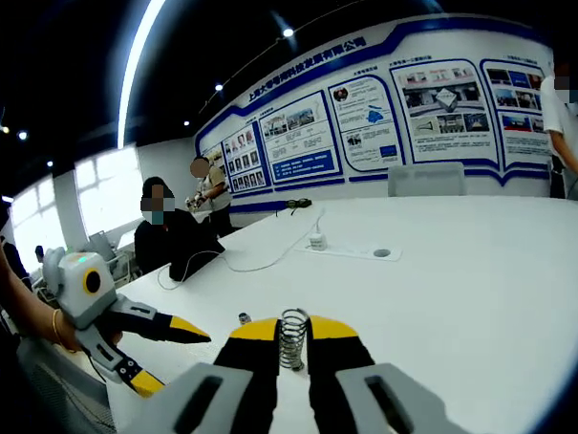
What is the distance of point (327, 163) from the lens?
2387mm

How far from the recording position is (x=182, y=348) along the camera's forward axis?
24.3 cm

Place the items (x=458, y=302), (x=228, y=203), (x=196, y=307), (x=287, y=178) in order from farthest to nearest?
(x=287, y=178) → (x=228, y=203) → (x=196, y=307) → (x=458, y=302)

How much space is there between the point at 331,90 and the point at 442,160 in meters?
1.44

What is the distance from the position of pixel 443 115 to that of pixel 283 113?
2.02 meters

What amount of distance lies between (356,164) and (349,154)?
15.1cm

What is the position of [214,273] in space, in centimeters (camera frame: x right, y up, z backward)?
(-20.9, -15.7, -51.9)

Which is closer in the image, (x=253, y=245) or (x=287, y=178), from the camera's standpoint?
(x=253, y=245)

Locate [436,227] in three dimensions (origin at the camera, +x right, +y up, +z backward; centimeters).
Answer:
(41.9, -2.5, -46.1)

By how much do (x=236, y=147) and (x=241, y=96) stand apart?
95.6 cm

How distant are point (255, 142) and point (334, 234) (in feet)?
9.31

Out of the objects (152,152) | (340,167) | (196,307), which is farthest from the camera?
(152,152)

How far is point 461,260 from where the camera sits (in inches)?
11.16

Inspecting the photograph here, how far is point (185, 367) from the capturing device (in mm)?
202

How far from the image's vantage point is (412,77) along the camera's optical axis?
1.34 metres

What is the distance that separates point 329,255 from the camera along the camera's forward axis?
1.577 ft

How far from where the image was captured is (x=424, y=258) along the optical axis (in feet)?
1.12

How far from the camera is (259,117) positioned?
2.82m

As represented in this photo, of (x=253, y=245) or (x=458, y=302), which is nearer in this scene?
(x=458, y=302)

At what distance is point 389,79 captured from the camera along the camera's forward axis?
150.9 centimetres

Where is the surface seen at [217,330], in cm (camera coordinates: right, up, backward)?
(-12.3, -19.0, -28.6)

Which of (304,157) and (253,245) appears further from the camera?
(304,157)

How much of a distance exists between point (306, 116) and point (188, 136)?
350.2 centimetres
